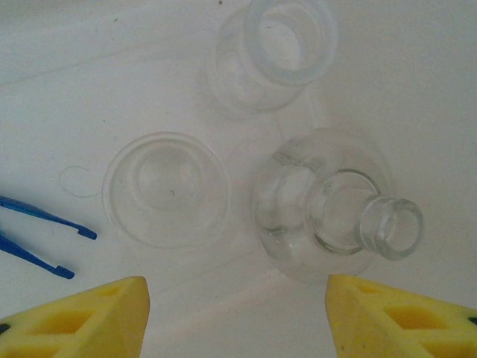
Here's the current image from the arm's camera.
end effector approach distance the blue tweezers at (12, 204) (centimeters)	6.2
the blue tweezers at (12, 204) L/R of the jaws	left
